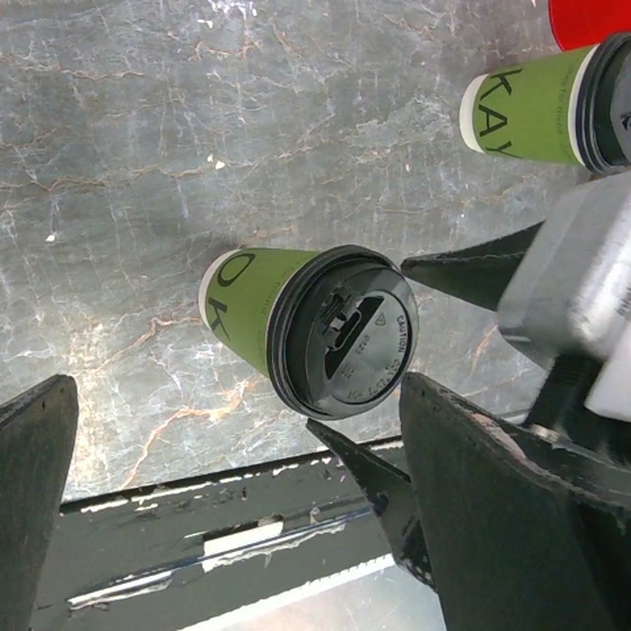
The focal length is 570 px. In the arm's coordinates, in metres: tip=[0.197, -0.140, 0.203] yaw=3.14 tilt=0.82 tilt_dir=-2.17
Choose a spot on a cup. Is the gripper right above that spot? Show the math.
Cup: pixel (309, 312)
Spot straight below the gripper: (53, 283)
Gap right in the picture ≈ 0.088 m
Gap up in the picture ≈ -0.005 m
Picture right, in the arm's axes = (cos(yaw), sin(yaw)) = (cos(3.14), sin(3.14)) = (-1.000, 0.002)
Picture up, in the arm's axes = (-sin(yaw), cos(yaw)) = (-0.002, -1.000)
Move = gap right * picture right + gap up * picture up = 0.088 * (-1.000, 0.002) + (-0.005) * (-0.002, -1.000) = (-0.088, 0.005) m
Target = tip + move = (0.197, -0.140) + (-0.088, 0.005) = (0.109, -0.135) m
Distance to move = sqrt((-0.088)^2 + 0.005^2) = 0.088 m
Lined up (within 0.02 m)? 0.088 >= 0.02, so no
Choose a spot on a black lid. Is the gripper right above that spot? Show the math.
Black lid: pixel (622, 125)
Spot straight below the gripper: (53, 283)
Gap right in the picture ≈ 0.328 m
Gap up in the picture ≈ 0.089 m
Picture right, in the arm's axes = (cos(yaw), sin(yaw)) = (cos(3.14), sin(3.14)) = (-1.000, 0.002)
Picture up, in the arm's axes = (-sin(yaw), cos(yaw)) = (-0.002, -1.000)
Move = gap right * picture right + gap up * picture up = 0.328 * (-1.000, 0.002) + 0.089 * (-0.002, -1.000) = (-0.328, -0.088) m
Target = tip + move = (0.197, -0.140) + (-0.328, -0.088) = (-0.131, -0.228) m
Distance to move = sqrt((-0.328)^2 + (-0.088)^2) = 0.340 m
Lined up (within 0.02 m)? 0.340 >= 0.02, so no
